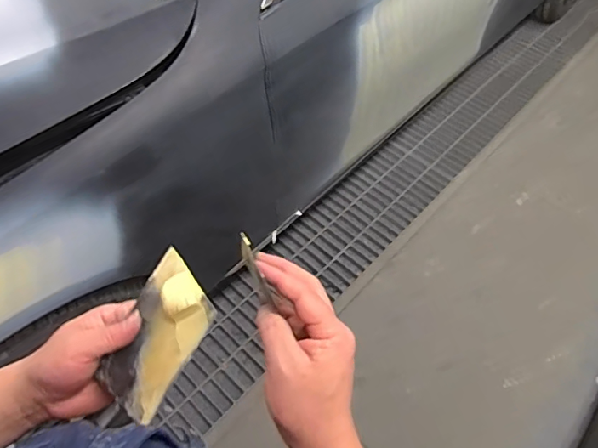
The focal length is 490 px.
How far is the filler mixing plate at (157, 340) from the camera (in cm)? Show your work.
Opposite edges: (190, 270), (101, 426)
Physical size ≈ 14.4 cm
Apparent size = √((190 - 101)² + (426 - 270)²) = 180 px
Distance = focal length × physical size / apparent size = 490 × 14.4 / 180 = 39.2 cm
